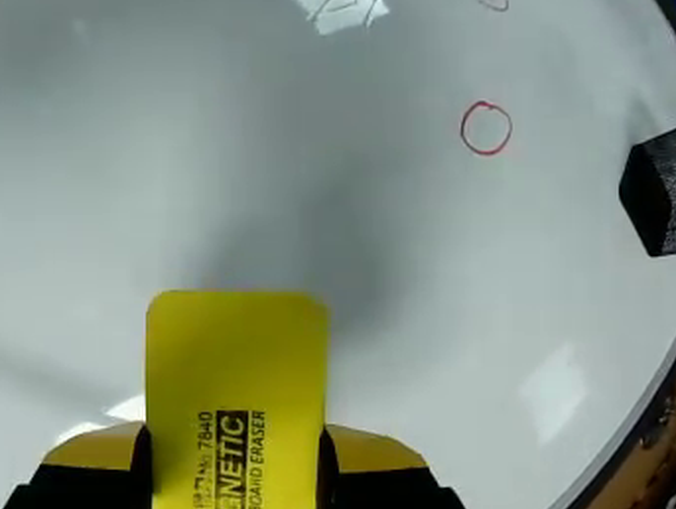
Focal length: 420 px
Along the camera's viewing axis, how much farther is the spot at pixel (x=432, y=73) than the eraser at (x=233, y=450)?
Around 5.4 inches, I think.
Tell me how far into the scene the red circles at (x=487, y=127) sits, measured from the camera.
Its depth is about 9.3 inches.
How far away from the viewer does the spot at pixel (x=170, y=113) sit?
Around 7.1 inches.
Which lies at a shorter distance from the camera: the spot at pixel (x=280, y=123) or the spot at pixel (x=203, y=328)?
That would be the spot at pixel (x=203, y=328).
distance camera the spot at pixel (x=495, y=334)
Roughly 8.7 inches from the viewpoint.
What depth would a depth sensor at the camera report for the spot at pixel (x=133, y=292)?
6.6 inches, roughly.
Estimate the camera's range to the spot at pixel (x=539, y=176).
9.6 inches or so.
